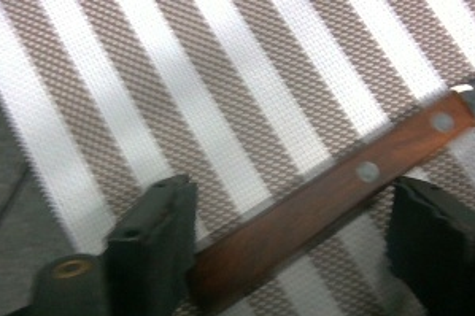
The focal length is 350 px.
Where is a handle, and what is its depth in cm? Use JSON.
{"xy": [239, 262], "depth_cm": 10.0}
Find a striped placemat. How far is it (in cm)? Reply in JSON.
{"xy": [229, 91], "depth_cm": 11.1}
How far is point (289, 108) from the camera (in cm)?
11.1
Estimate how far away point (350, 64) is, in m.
0.113
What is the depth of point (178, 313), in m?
0.102
